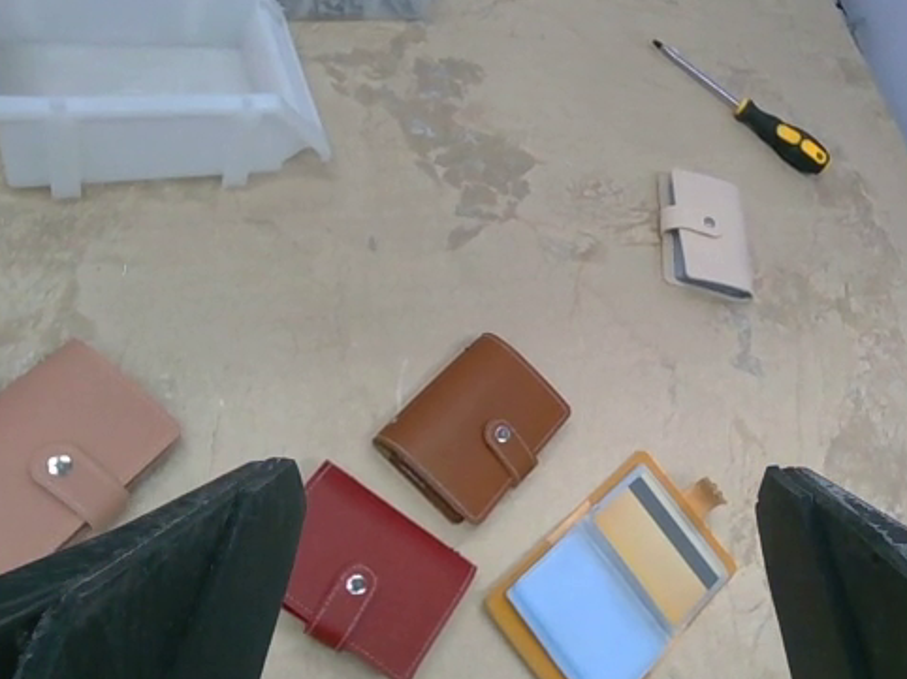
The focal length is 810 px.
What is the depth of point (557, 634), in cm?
47.2
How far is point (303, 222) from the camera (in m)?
0.51
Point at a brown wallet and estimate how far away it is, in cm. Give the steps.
Position in the image: (473, 427)
Opposite edges: (419, 488), (535, 372)
Apparent size = √((535 - 419)² + (488 - 372)²) = 164 px
Actual size ≈ 10.5 cm
Depth = focal length × actual size / apparent size = 810 × 10.5 / 164 = 51.9 cm
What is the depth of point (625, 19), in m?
0.75
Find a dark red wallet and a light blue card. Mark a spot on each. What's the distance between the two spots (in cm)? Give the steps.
Dark red wallet: at (379, 584), depth ≈ 42.5 cm
Light blue card: at (572, 597), depth ≈ 48.5 cm
Offset across the image ≈ 10.5 cm
Depth offset = 48.5 - 42.5 = 6.0 cm
Distance = √(offset across the image² + depth offset²) = √(10.5² + 6.0²) = 12.1 cm
